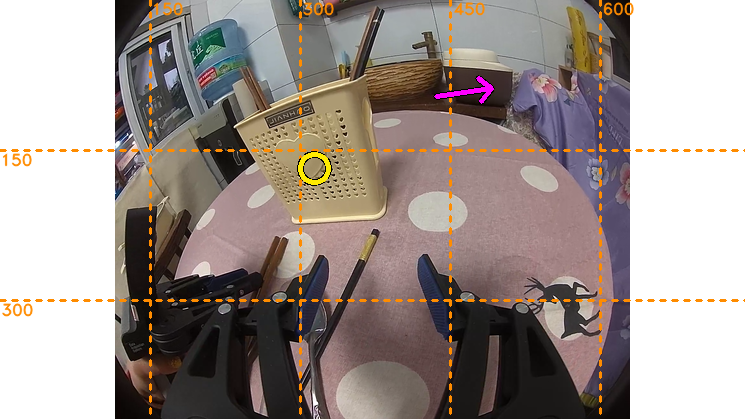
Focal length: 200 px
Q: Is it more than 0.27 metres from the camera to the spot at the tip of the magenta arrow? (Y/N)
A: Y.
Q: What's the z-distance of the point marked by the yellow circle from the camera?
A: 0.19 metres.
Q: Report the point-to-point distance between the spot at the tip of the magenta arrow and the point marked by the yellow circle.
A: 0.57 metres.
